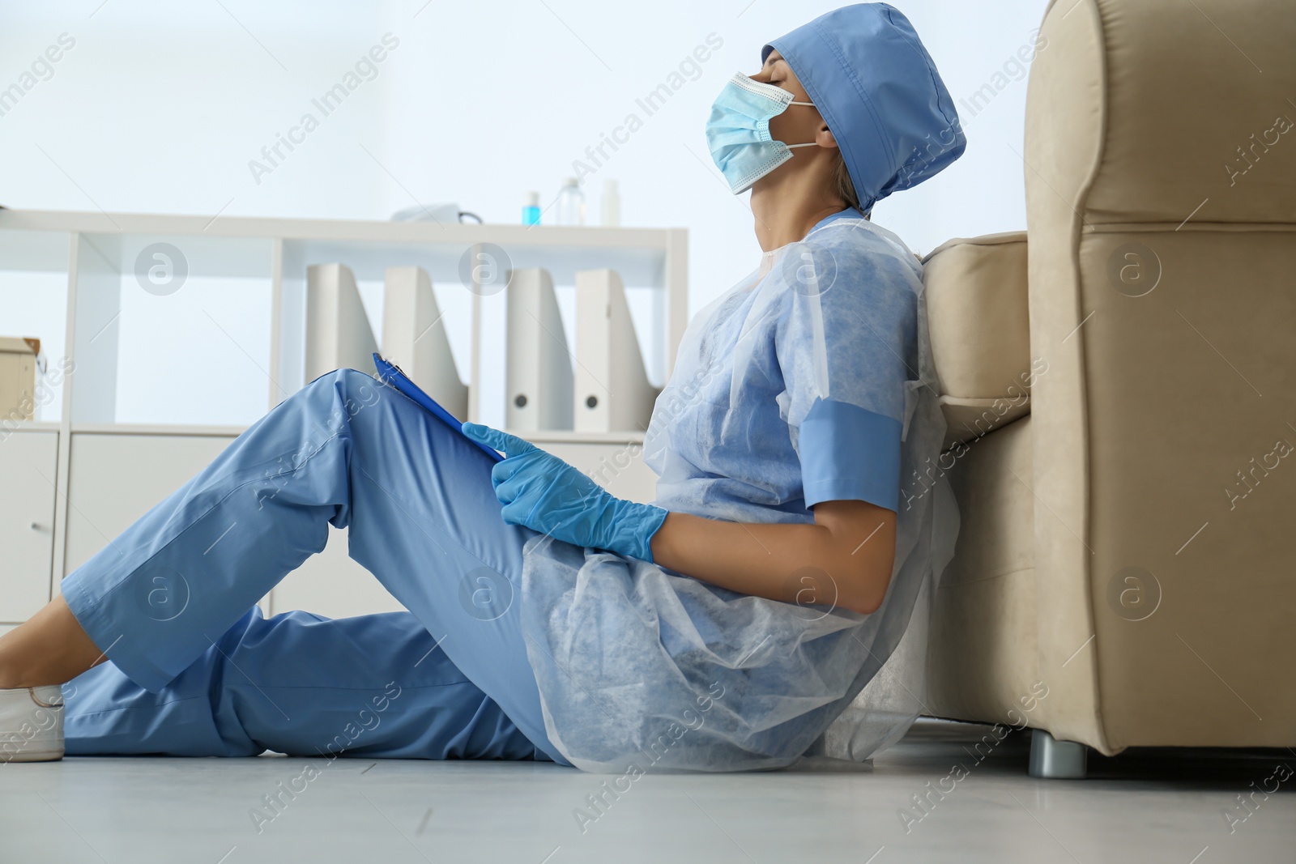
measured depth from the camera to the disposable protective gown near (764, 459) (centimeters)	143.3
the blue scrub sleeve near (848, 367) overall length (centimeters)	24.0
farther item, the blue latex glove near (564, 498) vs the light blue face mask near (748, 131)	light blue face mask
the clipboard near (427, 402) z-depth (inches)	56.6
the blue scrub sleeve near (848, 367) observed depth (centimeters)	136.1
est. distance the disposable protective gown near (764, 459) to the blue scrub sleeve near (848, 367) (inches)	5.1
